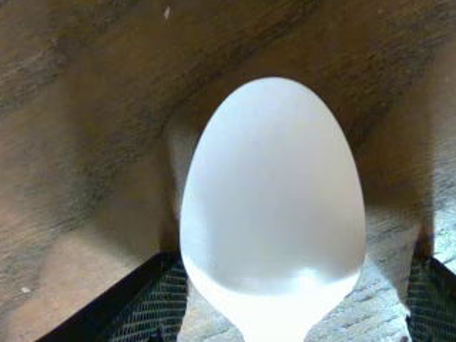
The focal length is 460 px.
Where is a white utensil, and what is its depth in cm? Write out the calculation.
Position in the image: (274, 204)
Opposite edges: (181, 229), (364, 229)
Apparent span = 364 − 181 = 183 px
Real span ≈ 3.4 cm
Distance from the camera = focal length × real span ÷ apparent span = 460 × 3.4 ÷ 183 = 8.5 cm
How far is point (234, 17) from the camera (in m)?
0.074
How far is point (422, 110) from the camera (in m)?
0.080
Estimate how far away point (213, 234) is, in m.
0.083
